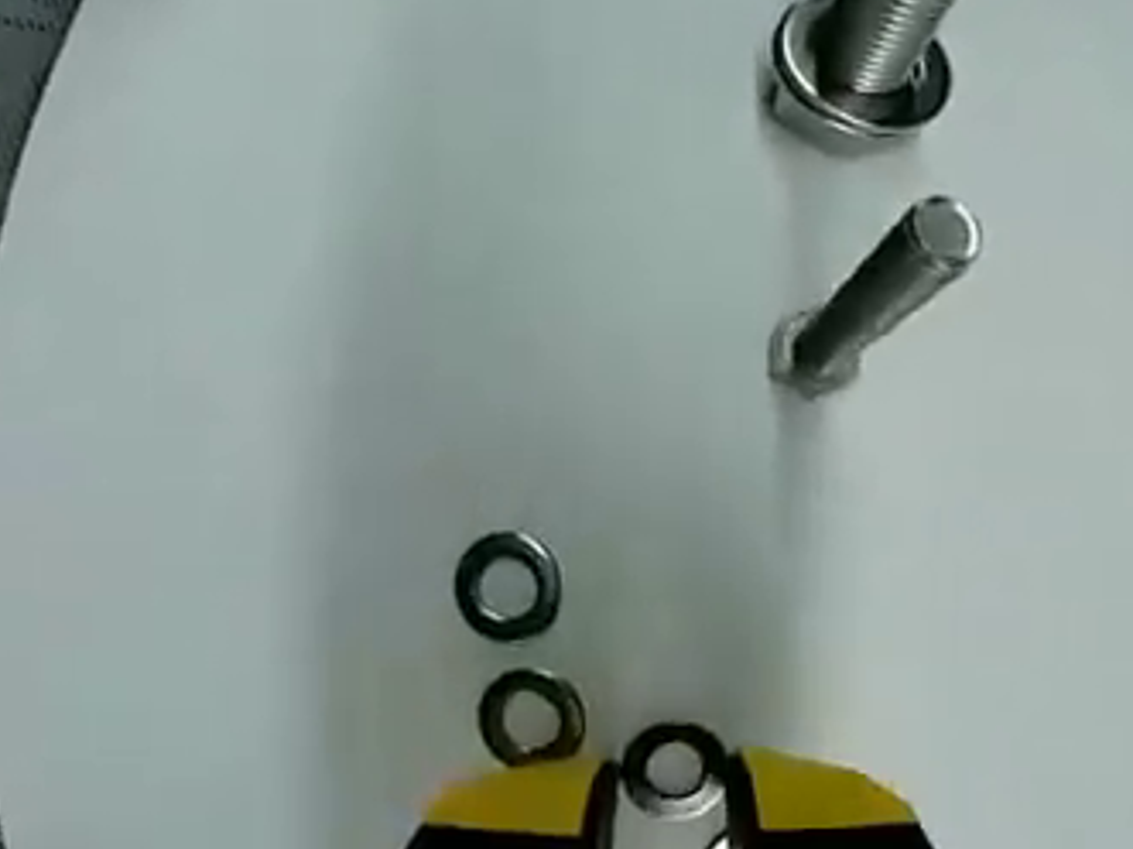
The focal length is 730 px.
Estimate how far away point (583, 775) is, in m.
0.10
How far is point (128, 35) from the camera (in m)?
0.14
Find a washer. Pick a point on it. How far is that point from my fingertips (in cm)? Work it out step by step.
Where the fingertips would meet: at (692, 736), depth ≈ 12.8 cm
Washer: at (504, 546), depth ≈ 12.6 cm
Ahead = object depth - fingertip depth = 12.6 - 12.8 = -0.2 cm
Right of the fingertips ≈ -3.4 cm
Down from the fingertips ≈ -3.7 cm
Straight-line distance = √(ahead² + right² + down²) = √((-0.2)² + (-3.4)² + (-3.7)²) = 5.0 cm
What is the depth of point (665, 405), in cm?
13.0
